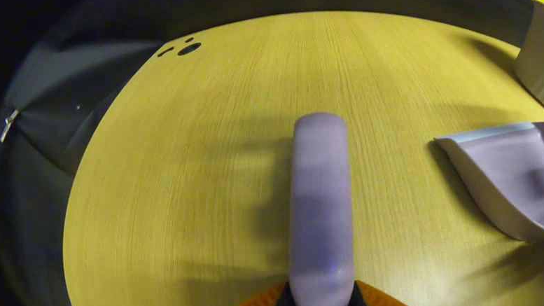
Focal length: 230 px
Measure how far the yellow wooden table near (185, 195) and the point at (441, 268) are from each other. 23.1 centimetres
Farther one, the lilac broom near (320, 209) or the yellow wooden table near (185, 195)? The yellow wooden table
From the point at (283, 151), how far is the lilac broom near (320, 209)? 9.7 centimetres
